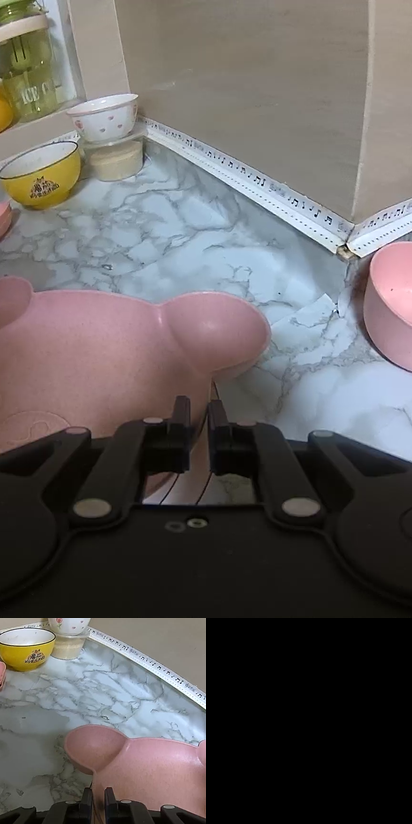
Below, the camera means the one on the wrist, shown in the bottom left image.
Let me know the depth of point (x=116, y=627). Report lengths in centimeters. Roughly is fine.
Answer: around 45 centimeters
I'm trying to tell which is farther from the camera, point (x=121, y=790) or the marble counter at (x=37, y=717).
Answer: the marble counter at (x=37, y=717)
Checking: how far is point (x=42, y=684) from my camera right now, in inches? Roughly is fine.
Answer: around 15 inches
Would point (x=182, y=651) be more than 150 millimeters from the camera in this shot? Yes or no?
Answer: yes
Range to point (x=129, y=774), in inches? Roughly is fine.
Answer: around 8 inches
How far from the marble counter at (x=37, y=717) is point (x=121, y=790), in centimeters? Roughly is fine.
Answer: around 19 centimeters
